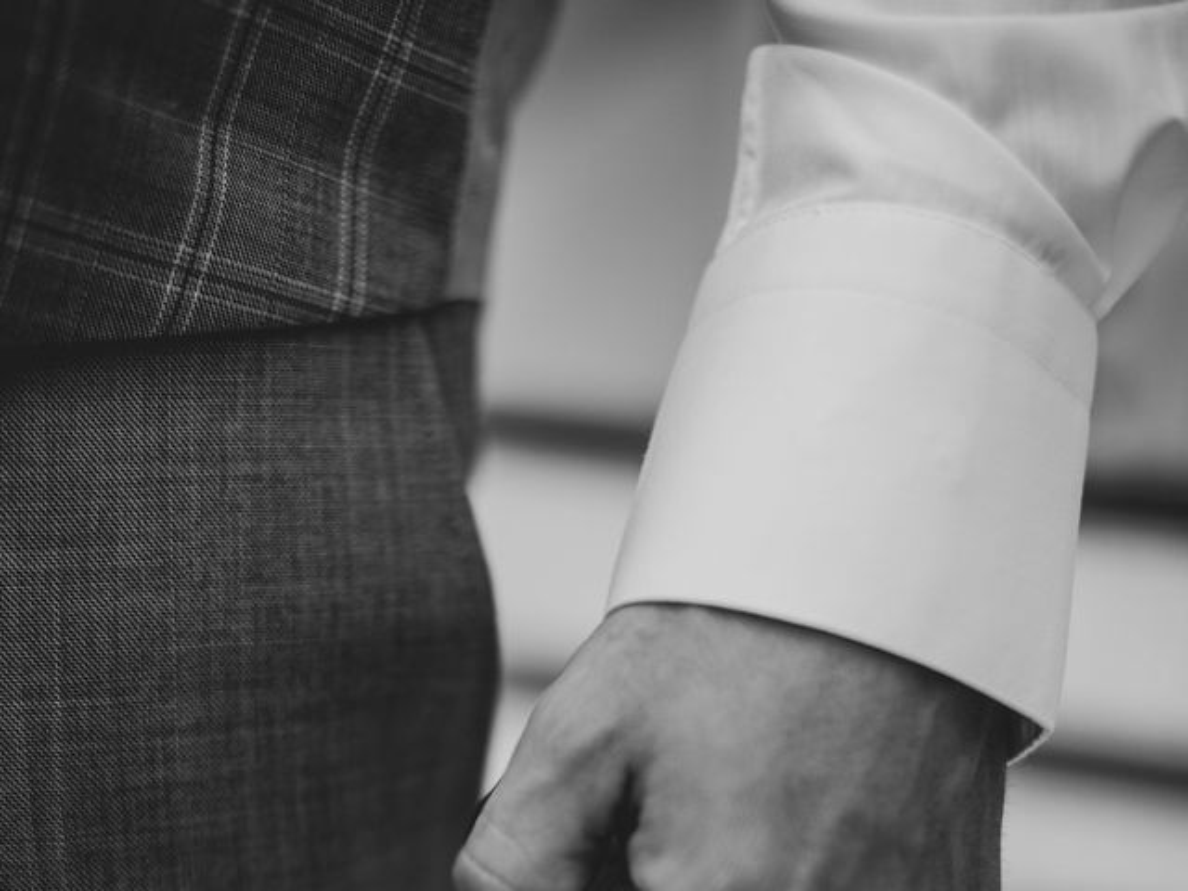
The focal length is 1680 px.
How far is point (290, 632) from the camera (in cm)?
36.1
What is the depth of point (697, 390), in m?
0.34
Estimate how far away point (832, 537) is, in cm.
32.2
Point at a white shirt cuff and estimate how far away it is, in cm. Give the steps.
Pixel: (877, 446)
Edge pixels: (747, 234), (1051, 724)
Span in pixels = sqrt((1051 - 747)^2 + (724 - 234)^2) = 577 px
Physical span ≈ 11.3 cm
Distance from the camera = focal length * physical span / span in pixels = 1680 * 11.3 / 577 = 32.9 cm
